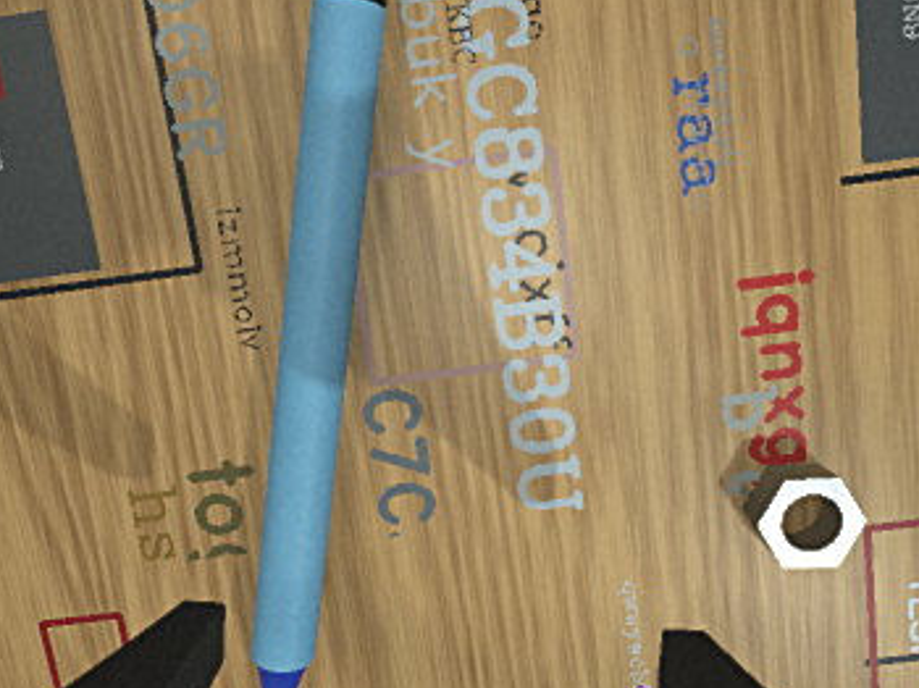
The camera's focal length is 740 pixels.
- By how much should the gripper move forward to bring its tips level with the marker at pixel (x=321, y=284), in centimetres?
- ~1.8 cm.
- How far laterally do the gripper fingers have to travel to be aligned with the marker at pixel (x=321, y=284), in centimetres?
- 2.0 cm left.
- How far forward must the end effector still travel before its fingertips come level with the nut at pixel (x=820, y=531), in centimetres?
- ~2.6 cm.
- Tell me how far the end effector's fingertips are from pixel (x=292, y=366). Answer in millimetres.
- ~50 mm.
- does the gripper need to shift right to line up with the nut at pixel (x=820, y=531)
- Yes.
